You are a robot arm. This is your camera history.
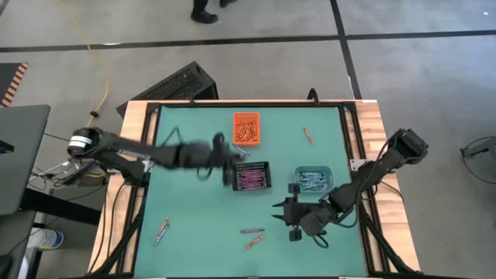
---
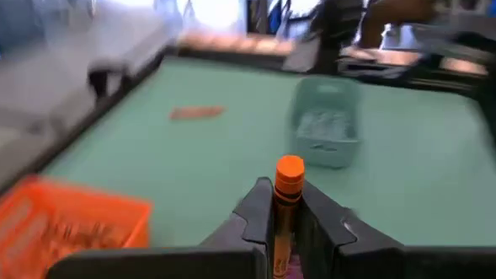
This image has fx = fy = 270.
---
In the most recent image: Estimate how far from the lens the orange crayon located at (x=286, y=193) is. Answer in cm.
~8.4 centimeters.

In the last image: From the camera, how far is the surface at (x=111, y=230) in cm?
~30.8 centimeters.

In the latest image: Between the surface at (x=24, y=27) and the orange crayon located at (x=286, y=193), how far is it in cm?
~310.2 centimeters.

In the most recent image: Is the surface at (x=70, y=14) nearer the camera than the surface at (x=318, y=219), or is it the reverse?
The surface at (x=318, y=219).

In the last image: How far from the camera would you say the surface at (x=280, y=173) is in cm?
~8.3 centimeters.

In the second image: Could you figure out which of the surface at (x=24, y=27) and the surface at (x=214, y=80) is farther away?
The surface at (x=24, y=27).

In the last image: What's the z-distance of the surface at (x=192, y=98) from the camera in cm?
~56.6 centimeters.

